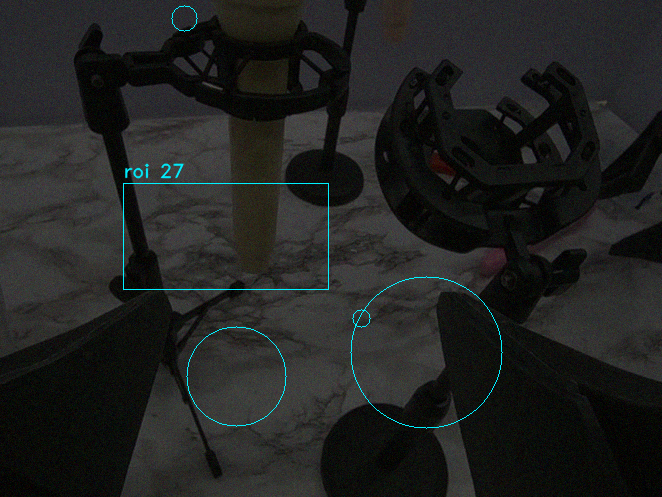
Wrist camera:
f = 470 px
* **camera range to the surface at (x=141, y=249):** 32 centimeters.
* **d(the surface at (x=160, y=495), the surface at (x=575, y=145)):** 38 centimeters.
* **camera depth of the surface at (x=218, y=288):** 51 centimeters.
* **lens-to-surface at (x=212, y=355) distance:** 46 centimeters.
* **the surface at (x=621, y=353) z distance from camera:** 53 centimeters.
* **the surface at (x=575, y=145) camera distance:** 21 centimeters.
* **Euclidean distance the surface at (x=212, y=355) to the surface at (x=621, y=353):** 45 centimeters.
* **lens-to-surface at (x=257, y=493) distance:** 38 centimeters.
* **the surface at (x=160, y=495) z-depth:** 37 centimeters.
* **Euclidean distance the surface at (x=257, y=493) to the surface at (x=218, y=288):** 21 centimeters.
